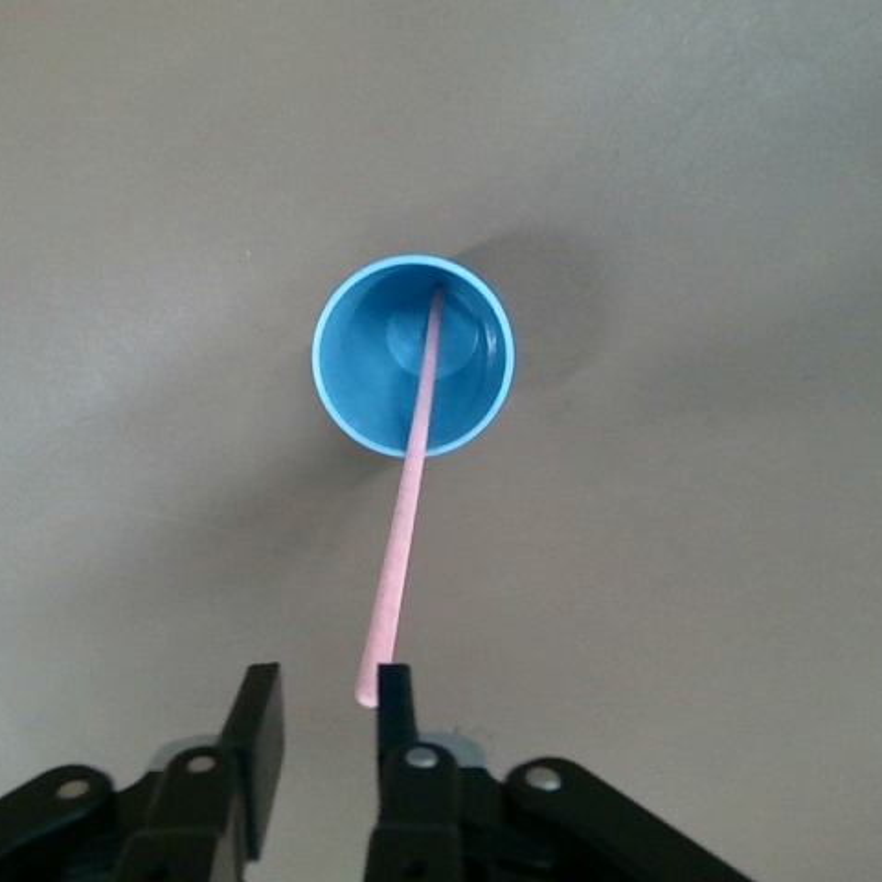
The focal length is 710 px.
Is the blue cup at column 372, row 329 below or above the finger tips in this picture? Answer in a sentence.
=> In the picture, the blue cup at column 372, row 329 is above the finger tips.
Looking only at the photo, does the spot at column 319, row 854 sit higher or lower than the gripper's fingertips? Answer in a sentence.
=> The spot at column 319, row 854 is lower in the photo.
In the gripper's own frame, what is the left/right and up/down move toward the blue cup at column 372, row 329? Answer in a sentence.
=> It's 12 millimeters to the right and 94 millimeters up in the gripper's frame.
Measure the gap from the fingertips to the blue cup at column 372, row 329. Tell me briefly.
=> 235 millimeters away.
